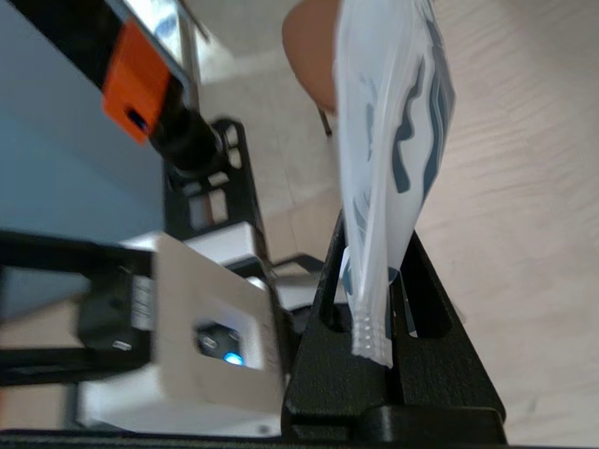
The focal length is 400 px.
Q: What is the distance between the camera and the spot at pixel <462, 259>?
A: 30.8 cm
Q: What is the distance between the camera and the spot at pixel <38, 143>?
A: 91.6 cm
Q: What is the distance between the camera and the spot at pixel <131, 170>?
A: 111.7 cm
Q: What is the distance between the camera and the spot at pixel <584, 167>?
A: 29.8 cm
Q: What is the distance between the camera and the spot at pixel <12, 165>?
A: 95.4 cm
